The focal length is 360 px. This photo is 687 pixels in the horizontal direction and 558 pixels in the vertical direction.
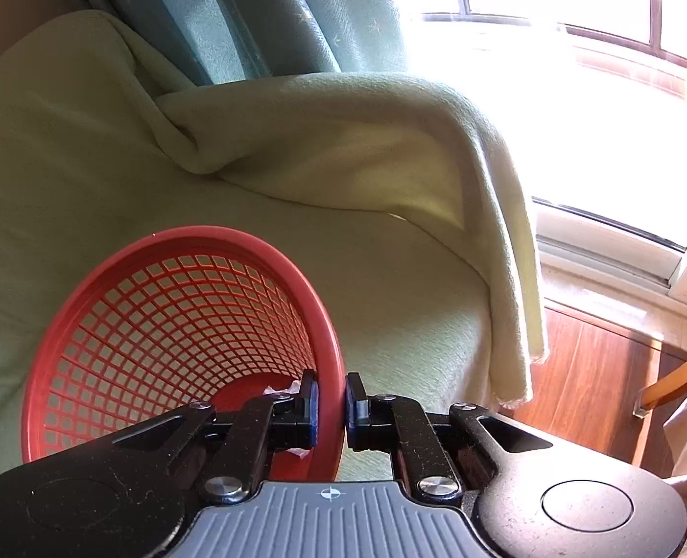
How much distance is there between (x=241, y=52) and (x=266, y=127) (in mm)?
221

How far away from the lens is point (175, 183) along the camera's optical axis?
0.601 metres

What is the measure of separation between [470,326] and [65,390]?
0.346 metres

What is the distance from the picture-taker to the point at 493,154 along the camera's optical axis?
30.4 centimetres

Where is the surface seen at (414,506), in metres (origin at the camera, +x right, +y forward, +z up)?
(0.012, 0.051, -0.037)

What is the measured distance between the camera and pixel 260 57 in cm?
45.3

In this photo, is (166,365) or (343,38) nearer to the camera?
(166,365)

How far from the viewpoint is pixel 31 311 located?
44.3 centimetres

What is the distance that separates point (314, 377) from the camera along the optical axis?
118 mm

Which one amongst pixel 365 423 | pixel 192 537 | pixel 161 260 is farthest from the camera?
pixel 161 260

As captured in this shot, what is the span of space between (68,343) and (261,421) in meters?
0.152

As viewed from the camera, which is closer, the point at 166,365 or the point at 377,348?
the point at 166,365

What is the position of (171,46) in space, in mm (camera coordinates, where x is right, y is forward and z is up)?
(-292, 492, 410)

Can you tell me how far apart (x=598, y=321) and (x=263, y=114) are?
0.759 metres

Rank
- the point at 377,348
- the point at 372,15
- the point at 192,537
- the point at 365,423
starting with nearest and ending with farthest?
the point at 192,537 < the point at 365,423 < the point at 377,348 < the point at 372,15

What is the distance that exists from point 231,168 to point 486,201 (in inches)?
15.77

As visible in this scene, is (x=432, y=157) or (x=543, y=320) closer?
(x=432, y=157)

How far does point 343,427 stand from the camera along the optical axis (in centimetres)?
10.8

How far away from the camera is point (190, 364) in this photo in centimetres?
21.4

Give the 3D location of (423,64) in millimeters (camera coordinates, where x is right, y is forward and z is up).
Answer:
(128, 494, 336)

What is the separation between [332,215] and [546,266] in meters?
0.590

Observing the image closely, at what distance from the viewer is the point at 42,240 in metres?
0.442

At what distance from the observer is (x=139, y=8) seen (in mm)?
411
